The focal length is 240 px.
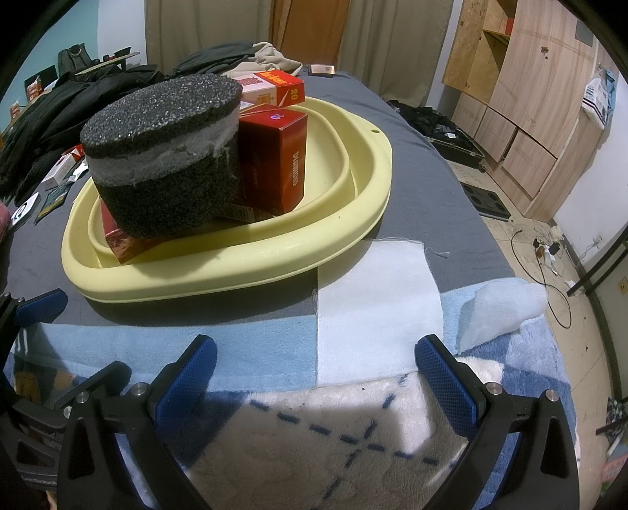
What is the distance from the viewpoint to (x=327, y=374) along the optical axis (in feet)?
0.287

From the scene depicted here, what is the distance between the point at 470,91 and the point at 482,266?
6.657ft

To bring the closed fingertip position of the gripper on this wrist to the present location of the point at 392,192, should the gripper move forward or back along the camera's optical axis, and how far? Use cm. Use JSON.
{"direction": "forward", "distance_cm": 3.1}

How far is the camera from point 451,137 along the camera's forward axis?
121.3cm

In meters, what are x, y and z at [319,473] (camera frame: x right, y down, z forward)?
(0.000, 0.075, 0.064)

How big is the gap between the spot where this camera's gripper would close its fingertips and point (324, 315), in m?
0.031

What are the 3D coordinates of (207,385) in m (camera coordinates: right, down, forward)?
(-0.044, 0.047, 0.081)

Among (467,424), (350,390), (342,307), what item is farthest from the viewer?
(342,307)

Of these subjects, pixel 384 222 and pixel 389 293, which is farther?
pixel 384 222

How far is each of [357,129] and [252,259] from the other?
0.406 feet

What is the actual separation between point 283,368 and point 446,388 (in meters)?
0.061

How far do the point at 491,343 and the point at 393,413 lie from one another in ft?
0.196

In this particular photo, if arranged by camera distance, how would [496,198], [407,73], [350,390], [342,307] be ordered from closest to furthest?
[350,390] → [342,307] → [496,198] → [407,73]

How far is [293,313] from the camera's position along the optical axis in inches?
4.11

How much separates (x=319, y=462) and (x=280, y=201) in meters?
0.111

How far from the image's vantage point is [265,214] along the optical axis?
117 mm

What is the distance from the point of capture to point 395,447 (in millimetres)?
70

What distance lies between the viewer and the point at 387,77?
1.378 m

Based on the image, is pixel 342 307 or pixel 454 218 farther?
pixel 454 218

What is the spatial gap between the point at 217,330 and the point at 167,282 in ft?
0.103

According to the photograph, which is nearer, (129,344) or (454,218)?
(129,344)

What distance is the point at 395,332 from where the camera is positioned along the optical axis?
9.8cm

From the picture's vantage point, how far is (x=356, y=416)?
7.8 centimetres

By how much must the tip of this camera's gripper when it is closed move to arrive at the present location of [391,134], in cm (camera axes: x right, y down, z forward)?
(7.8, -17.9, 9.9)

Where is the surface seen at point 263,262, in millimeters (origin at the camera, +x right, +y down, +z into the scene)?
(-20, -2, 88)

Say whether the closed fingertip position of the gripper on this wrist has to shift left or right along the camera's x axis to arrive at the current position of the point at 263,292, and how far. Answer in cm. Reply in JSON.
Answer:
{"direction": "left", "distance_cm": 2.6}

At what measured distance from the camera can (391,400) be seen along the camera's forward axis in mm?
81
